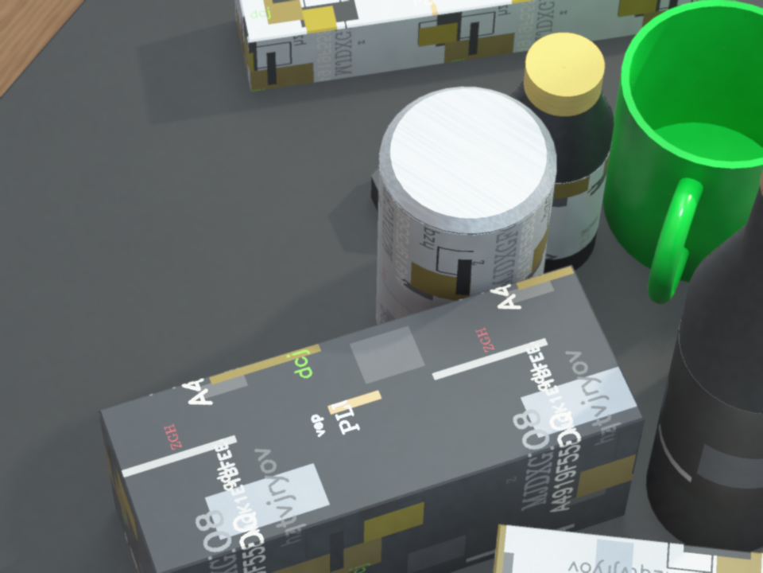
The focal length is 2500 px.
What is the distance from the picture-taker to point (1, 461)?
99.4 cm

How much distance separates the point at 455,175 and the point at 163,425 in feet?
0.462

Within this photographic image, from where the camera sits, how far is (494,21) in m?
1.080

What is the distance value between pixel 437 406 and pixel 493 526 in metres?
0.060

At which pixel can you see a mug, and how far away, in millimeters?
(700, 114), 1075 millimeters

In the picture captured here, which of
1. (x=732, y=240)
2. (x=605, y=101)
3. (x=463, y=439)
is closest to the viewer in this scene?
(x=732, y=240)

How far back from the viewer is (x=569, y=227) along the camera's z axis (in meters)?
1.011

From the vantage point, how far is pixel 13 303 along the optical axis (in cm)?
103.2

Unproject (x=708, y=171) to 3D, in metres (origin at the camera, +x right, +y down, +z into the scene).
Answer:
(0.127, -0.045, 0.973)

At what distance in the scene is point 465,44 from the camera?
1090 millimetres

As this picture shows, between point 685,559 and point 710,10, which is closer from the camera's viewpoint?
point 685,559

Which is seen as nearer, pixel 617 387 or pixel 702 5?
pixel 617 387

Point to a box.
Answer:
(385, 443)

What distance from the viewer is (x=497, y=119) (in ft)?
3.067

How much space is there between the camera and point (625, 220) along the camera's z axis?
103.5 centimetres

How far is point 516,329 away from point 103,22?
11.00 inches

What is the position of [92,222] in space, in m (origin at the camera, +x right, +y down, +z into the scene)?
(-0.122, -0.027, 1.054)

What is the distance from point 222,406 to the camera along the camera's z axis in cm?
91.7

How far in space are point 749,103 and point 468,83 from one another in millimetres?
124
